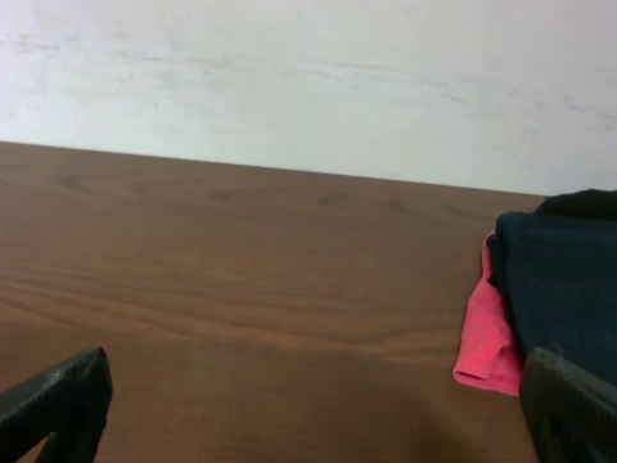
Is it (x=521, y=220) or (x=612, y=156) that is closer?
(x=521, y=220)

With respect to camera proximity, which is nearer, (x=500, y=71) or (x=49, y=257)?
(x=49, y=257)

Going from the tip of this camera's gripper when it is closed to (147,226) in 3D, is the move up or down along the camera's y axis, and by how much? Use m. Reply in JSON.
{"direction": "up", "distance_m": 0.039}

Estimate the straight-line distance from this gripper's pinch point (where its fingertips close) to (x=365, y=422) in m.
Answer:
0.203

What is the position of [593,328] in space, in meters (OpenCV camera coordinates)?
(0.228, 0.078, 0.328)

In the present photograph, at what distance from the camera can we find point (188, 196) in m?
0.519

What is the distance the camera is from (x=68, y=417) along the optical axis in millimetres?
81

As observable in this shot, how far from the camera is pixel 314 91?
54.1 centimetres

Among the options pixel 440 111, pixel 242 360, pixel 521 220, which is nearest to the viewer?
pixel 242 360

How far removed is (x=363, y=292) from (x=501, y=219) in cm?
17.5

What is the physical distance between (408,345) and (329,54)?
1.196ft

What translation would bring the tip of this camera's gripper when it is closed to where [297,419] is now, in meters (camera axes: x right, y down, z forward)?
(-0.008, 0.088, 0.176)

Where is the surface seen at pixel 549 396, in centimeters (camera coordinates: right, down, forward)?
(4.9, 3.4, 8.4)

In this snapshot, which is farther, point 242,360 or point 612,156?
point 612,156

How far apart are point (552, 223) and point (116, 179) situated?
0.520 metres

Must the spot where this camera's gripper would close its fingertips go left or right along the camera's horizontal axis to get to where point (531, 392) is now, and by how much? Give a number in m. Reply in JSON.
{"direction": "right", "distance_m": 0.048}

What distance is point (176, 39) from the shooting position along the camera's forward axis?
1.714ft

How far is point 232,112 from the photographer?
22.20 inches

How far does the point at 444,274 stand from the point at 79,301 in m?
0.338

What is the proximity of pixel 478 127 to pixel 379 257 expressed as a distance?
0.248m

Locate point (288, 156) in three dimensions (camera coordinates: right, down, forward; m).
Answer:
(-0.028, -0.106, 0.589)

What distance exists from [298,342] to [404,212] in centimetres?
25.9

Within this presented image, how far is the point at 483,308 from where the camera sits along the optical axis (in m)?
0.362

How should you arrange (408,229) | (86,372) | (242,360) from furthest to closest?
(408,229), (242,360), (86,372)

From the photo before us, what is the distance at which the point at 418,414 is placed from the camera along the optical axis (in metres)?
0.281

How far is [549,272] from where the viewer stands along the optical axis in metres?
0.380

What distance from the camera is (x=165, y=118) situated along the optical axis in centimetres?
57.6
